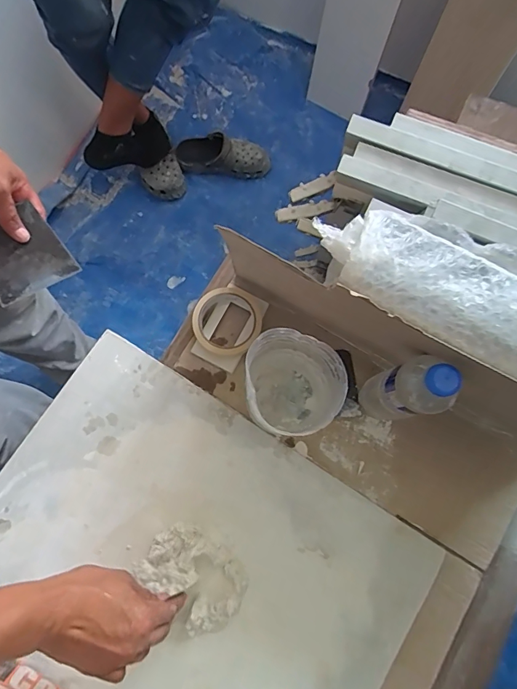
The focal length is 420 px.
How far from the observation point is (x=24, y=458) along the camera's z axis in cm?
58.7

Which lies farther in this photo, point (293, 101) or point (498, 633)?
point (293, 101)

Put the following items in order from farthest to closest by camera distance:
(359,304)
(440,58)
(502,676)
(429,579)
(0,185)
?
1. (440,58)
2. (502,676)
3. (429,579)
4. (0,185)
5. (359,304)

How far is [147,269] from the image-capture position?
1195mm

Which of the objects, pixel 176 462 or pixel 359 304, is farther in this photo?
pixel 176 462

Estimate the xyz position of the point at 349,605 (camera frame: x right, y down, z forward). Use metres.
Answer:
(0.116, 0.333, 0.541)

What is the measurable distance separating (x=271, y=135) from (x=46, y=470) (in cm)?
120.1

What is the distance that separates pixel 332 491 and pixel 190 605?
0.761 feet

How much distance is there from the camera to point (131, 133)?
1.154 meters

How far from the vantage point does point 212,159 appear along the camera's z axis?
4.091 ft

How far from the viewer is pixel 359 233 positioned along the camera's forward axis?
40.6cm

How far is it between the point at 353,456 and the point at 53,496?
42.0cm

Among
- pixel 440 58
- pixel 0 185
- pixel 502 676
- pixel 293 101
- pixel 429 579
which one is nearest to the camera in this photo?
pixel 0 185

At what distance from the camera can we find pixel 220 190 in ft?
4.098

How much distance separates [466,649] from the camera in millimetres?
559

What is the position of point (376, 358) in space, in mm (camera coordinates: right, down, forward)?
(176, 22, 632)

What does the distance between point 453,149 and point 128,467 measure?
0.559 m

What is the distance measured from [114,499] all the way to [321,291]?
40.1 cm

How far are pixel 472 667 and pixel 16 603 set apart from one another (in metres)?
0.566

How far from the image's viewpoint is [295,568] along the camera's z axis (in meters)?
0.560

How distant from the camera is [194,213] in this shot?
1.237m

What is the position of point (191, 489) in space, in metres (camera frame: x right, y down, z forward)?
(-0.093, 0.200, 0.582)
